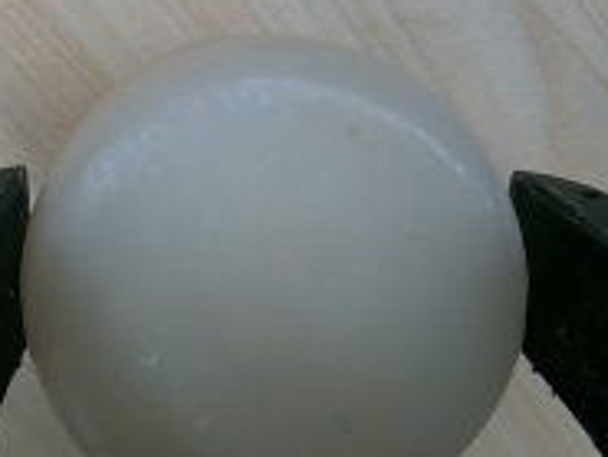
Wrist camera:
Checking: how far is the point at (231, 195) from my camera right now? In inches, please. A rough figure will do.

About 3 in.

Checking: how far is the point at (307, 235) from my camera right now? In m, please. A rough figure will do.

About 0.08 m.

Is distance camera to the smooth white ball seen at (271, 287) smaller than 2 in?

No.

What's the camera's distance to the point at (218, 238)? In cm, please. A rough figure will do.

About 7 cm.

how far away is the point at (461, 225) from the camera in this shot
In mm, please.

About 81 mm.

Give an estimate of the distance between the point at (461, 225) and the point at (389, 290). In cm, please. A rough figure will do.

About 1 cm.

